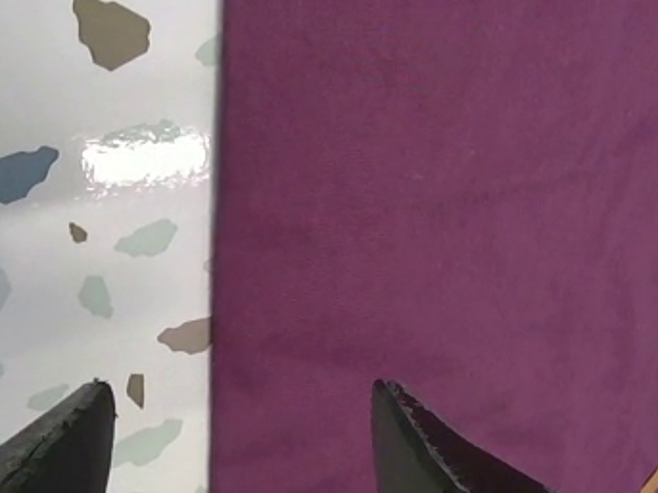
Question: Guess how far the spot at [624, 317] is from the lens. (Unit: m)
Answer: Around 0.381 m.

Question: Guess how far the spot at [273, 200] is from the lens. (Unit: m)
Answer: Around 0.208 m.

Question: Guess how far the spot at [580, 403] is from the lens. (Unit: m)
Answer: Around 0.389 m.

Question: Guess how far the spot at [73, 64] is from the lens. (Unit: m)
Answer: Around 0.162 m.

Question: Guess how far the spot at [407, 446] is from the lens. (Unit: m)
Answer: Around 0.110 m.

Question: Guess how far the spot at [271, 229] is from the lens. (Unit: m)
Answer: Around 0.212 m.

